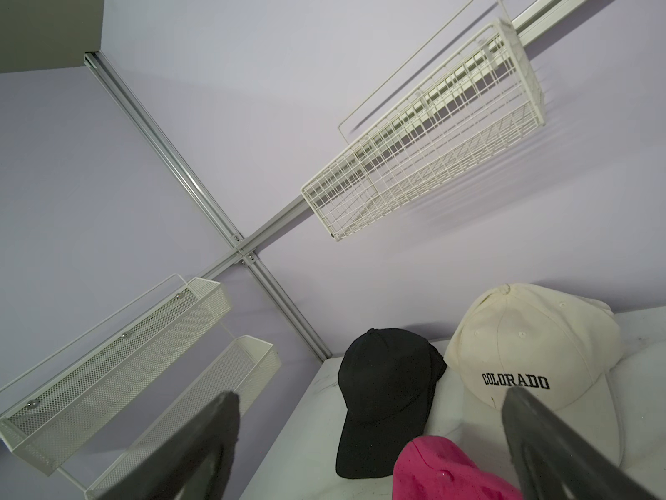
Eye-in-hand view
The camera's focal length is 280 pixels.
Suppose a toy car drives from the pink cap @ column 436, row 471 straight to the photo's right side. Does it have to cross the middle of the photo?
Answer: no
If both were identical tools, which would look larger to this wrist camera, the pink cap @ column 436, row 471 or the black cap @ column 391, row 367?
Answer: the pink cap
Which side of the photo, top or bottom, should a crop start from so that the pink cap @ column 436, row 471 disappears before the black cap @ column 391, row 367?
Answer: bottom
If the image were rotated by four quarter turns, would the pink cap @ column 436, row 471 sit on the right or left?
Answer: right
